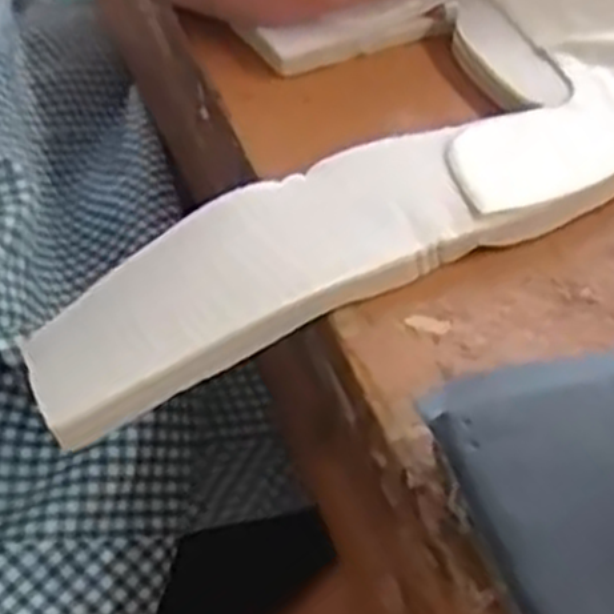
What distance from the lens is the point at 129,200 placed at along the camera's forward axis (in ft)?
1.688

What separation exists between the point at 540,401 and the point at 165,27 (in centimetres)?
29.6

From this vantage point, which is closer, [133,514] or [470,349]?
[470,349]

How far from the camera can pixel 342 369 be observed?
357 mm

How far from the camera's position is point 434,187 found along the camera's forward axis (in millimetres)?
388

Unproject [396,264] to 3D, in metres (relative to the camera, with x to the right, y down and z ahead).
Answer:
(0.031, -0.015, 0.368)

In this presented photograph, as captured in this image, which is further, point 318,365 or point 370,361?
point 318,365

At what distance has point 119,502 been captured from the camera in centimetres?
39.6

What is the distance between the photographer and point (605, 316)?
0.367 meters

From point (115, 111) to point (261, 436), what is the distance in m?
0.215

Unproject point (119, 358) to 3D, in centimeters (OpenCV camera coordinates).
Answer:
(-6.0, 1.7, 34.6)

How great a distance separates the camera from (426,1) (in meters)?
0.475

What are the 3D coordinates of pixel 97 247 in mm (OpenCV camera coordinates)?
(-94, -27, 491)

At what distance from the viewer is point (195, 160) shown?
508 mm

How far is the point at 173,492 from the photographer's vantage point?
411 mm

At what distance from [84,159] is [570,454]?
1.077 feet

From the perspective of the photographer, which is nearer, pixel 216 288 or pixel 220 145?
pixel 216 288

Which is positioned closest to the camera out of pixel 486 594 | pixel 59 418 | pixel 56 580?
pixel 486 594

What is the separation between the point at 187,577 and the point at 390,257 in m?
0.148

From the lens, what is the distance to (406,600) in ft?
1.126

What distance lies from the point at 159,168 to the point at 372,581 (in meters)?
0.251

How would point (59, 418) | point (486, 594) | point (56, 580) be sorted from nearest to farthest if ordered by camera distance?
point (486, 594)
point (59, 418)
point (56, 580)

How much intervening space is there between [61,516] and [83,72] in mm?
298
